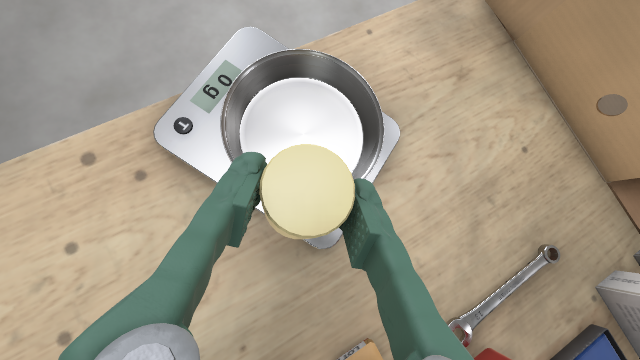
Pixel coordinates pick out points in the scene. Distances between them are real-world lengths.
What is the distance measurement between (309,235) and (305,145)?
0.133 ft

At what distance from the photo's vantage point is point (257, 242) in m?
0.267

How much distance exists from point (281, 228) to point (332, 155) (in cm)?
4.0

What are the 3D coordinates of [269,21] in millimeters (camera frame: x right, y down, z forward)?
(-260, -816, 1320)

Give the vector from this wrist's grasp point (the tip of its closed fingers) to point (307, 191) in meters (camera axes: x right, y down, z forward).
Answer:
(0.003, -0.001, -0.023)

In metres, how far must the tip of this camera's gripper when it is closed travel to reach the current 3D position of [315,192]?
0.023

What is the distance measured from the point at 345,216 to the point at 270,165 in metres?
0.040

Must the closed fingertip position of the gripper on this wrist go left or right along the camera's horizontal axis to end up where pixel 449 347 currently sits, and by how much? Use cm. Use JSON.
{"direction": "right", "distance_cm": 4.4}

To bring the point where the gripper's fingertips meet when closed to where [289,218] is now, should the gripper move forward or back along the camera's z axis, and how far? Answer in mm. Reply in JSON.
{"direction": "back", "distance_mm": 27}

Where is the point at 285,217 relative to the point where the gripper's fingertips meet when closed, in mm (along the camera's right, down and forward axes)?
(-6, 10, -27)

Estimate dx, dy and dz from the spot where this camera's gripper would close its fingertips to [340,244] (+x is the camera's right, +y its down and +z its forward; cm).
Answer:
(3.1, 6.4, 14.3)

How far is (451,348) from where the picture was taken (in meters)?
0.070

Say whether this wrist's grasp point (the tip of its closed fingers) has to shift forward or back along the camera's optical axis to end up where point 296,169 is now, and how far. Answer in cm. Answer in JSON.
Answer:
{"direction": "back", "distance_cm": 2.1}

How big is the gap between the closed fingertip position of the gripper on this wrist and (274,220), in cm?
3.2

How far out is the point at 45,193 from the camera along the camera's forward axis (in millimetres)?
248

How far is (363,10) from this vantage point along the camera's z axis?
1412mm

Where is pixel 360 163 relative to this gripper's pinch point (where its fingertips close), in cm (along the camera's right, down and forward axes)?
(4.9, -2.3, 12.5)

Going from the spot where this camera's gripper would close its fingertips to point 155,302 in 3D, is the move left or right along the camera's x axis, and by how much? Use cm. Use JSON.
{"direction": "left", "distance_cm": 2.9}

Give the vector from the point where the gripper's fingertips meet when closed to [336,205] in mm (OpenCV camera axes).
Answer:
(16, 5, -22)

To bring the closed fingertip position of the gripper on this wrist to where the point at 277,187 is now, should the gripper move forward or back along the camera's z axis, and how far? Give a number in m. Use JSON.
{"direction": "back", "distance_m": 0.024}
